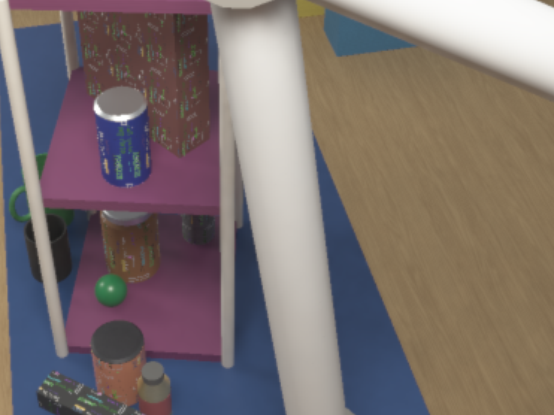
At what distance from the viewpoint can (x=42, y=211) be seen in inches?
49.97

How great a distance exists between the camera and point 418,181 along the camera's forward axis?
9.026ft

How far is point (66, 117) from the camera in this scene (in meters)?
1.372

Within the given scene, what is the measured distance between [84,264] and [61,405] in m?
0.273

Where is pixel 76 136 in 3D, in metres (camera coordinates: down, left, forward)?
(-0.096, 0.273, 1.344)

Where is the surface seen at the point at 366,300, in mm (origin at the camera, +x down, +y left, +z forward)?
(143, -137, 1586)

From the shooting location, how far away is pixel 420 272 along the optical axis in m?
2.524

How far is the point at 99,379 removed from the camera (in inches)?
55.05

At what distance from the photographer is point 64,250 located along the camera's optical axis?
155.1 centimetres

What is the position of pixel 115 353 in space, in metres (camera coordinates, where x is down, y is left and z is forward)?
(0.198, 0.219, 1.360)

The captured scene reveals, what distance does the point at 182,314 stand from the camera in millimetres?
1530

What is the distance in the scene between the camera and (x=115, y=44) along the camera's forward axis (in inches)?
50.42

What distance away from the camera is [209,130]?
4.467 ft

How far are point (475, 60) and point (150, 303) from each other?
2.886 feet
